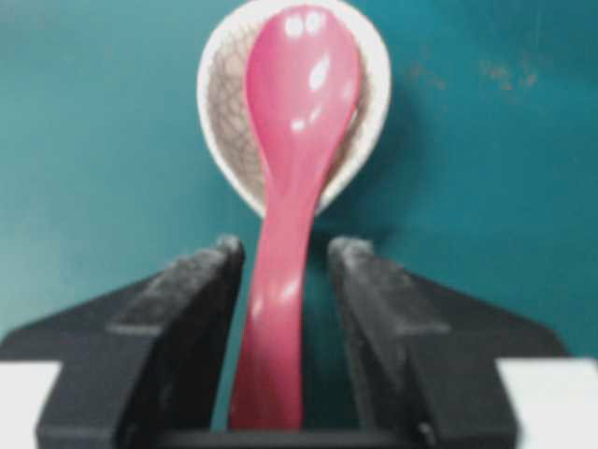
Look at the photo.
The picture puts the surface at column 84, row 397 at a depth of 0.075 m.
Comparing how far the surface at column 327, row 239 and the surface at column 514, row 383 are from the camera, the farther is the surface at column 327, row 239.
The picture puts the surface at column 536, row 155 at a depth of 0.216 m.
